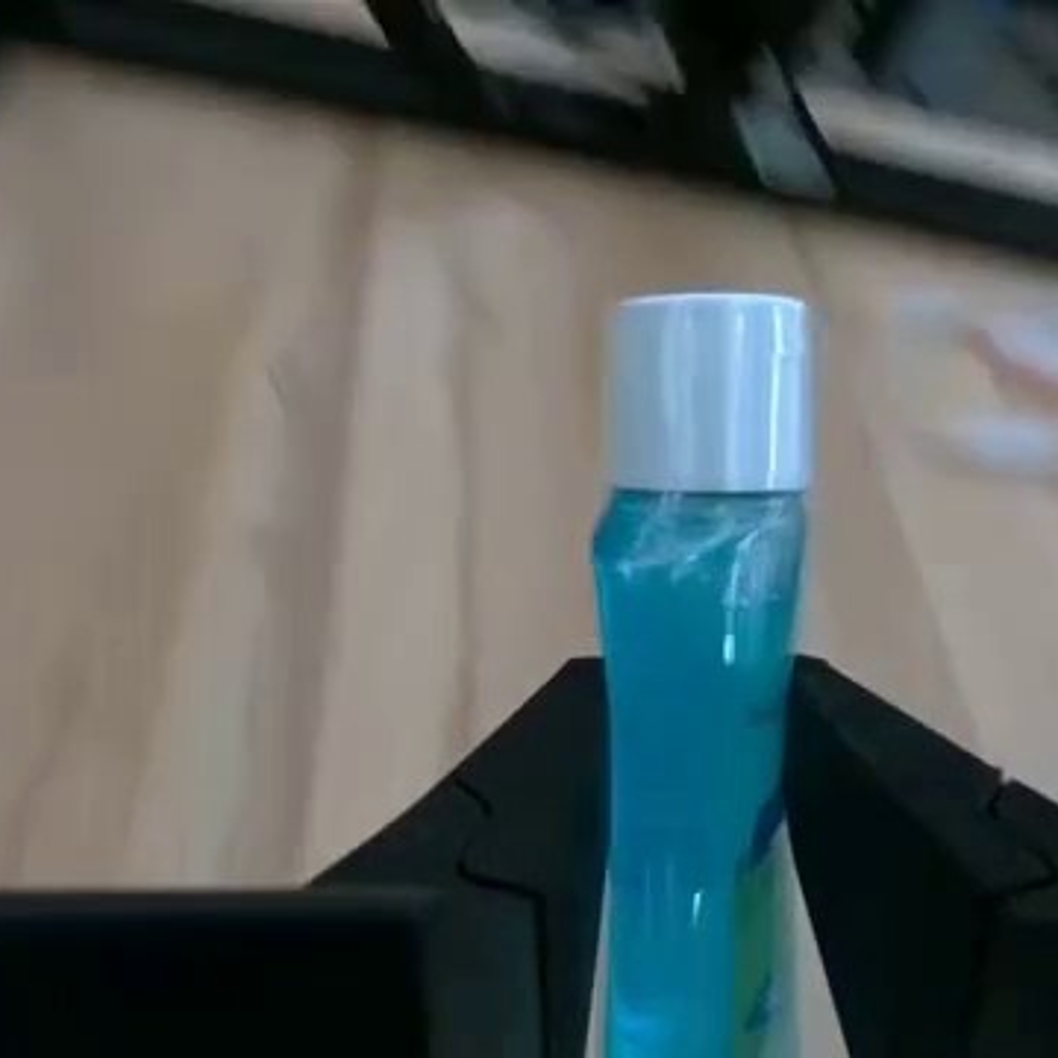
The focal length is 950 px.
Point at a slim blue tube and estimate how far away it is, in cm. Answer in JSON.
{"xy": [689, 733], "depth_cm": 9.4}
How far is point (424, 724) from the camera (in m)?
0.285
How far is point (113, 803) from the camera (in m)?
0.245
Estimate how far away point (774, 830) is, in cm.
9.9
